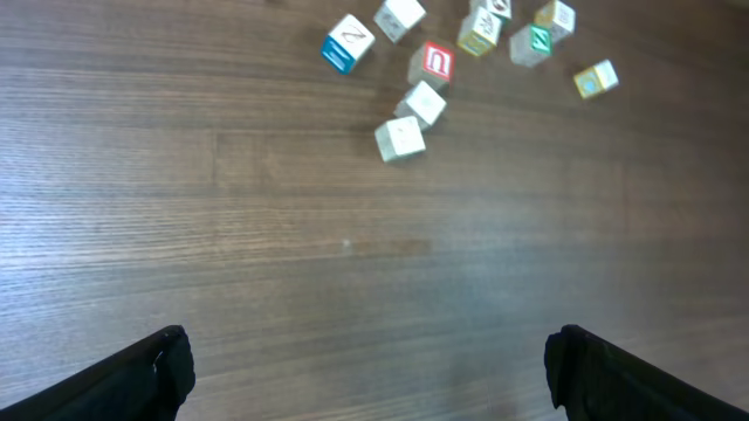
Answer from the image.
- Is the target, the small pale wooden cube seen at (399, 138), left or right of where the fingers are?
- Right.
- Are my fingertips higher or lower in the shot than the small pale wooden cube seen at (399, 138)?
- Lower.
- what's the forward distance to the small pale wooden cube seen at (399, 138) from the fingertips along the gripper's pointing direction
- About 249mm.
